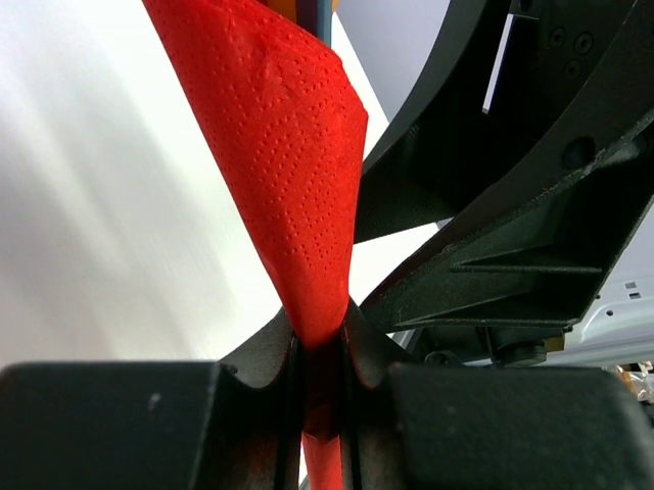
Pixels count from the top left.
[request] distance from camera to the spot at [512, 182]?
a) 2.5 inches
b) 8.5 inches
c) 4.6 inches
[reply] c
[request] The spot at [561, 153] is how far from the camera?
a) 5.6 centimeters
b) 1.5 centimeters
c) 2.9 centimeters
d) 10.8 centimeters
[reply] d
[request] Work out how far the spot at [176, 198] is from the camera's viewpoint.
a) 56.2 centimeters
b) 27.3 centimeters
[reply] b
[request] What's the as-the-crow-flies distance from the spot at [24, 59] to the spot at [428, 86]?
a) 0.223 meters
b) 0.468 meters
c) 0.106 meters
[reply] a
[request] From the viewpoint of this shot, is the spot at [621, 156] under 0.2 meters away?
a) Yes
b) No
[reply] a
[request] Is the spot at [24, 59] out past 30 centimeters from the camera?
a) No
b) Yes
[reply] a
